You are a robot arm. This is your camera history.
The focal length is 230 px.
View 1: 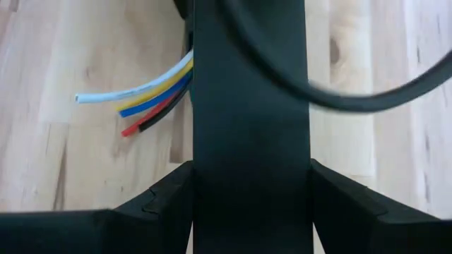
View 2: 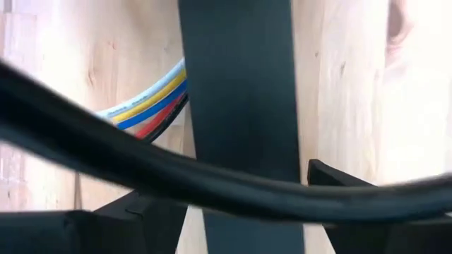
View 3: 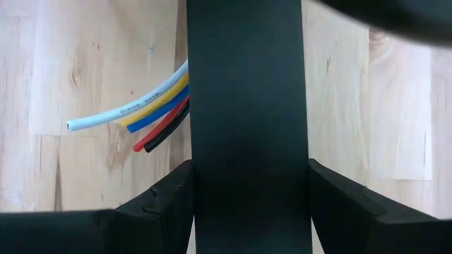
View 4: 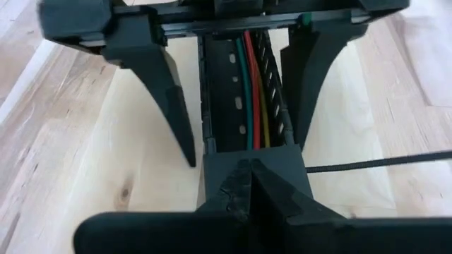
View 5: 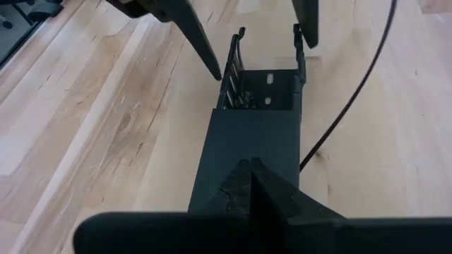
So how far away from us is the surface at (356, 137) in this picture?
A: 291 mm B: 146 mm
B: 146 mm
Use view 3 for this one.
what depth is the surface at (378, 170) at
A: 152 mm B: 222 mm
A: 152 mm
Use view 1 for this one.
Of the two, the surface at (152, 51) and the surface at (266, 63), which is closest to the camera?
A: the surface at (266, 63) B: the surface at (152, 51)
A: the surface at (266, 63)
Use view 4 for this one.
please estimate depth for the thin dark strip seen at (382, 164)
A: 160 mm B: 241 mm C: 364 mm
A: 160 mm
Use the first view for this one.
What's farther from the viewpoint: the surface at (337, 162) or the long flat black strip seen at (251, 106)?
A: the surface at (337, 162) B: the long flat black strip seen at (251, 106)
A: the surface at (337, 162)
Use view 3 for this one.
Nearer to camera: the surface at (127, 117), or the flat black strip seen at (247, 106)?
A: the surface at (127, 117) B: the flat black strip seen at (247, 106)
B: the flat black strip seen at (247, 106)
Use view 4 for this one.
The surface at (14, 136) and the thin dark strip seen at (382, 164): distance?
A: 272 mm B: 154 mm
A: 272 mm
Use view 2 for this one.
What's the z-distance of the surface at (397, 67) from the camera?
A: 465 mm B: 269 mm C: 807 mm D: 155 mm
D: 155 mm
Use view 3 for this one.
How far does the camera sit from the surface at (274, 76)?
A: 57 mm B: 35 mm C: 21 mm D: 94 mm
D: 94 mm
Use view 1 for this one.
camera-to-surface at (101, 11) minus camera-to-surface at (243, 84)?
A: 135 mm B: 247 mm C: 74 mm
C: 74 mm
